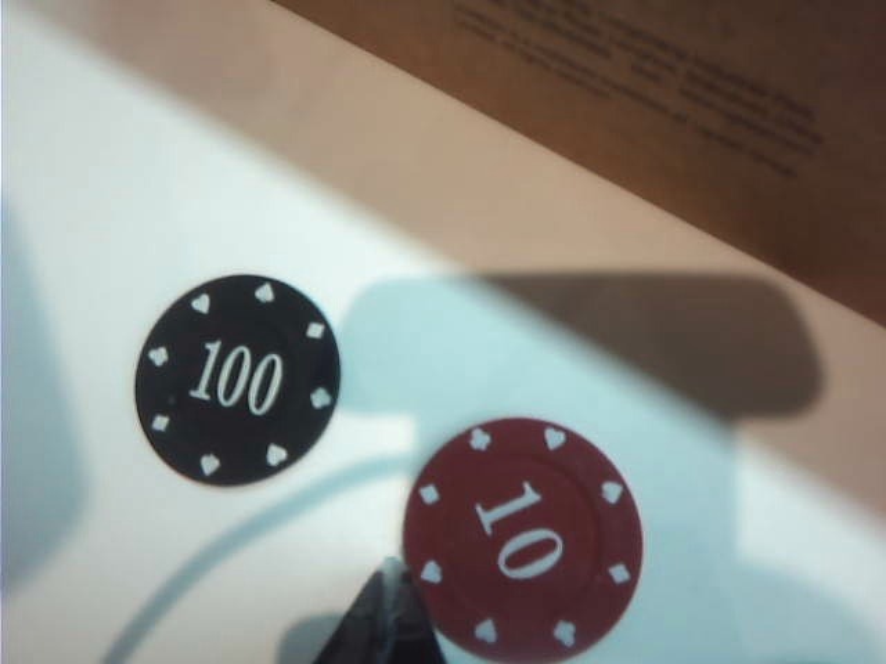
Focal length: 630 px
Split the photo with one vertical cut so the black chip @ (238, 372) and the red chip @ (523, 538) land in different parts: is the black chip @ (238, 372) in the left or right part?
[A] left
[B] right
[A] left
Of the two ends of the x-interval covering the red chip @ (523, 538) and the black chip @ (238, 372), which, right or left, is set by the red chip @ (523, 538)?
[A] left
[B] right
[B] right
